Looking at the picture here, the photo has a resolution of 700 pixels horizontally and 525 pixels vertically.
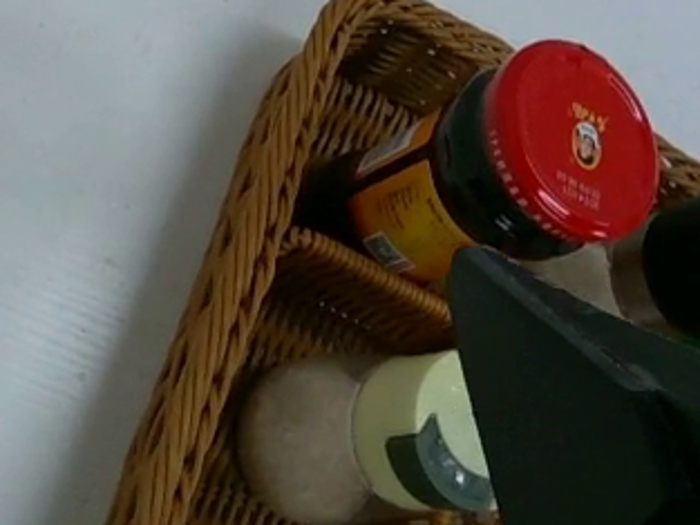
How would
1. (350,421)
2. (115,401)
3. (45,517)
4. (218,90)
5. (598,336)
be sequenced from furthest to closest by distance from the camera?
(218,90) → (115,401) → (45,517) → (350,421) → (598,336)

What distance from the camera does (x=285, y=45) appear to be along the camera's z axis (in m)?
0.403

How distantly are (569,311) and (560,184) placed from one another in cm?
16.3

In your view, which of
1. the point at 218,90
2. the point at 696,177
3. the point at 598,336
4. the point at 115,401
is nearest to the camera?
the point at 598,336

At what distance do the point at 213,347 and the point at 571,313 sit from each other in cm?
19.1

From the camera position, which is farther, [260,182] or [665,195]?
[665,195]

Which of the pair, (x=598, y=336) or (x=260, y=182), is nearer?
(x=598, y=336)

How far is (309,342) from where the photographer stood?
0.366m

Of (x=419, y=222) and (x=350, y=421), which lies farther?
(x=419, y=222)

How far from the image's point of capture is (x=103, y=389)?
1.072ft

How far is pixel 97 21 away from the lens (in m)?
0.355

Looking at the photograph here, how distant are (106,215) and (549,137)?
0.565 ft

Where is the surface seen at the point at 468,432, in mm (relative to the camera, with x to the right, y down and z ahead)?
(33, 49, 266)

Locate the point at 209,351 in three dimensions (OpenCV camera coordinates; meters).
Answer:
(-0.047, 0.029, 0.288)

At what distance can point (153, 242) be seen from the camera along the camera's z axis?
1.143 ft

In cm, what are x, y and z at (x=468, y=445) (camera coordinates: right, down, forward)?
(3.3, 5.2, 26.5)

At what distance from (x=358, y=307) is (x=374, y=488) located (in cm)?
9.3

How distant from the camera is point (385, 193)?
0.319 m

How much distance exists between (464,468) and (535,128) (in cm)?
10.2

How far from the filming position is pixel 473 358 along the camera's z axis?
147 mm

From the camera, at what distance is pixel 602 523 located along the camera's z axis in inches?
3.91

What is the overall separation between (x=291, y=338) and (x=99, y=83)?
5.22 inches

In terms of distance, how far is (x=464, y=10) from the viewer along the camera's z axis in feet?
1.535
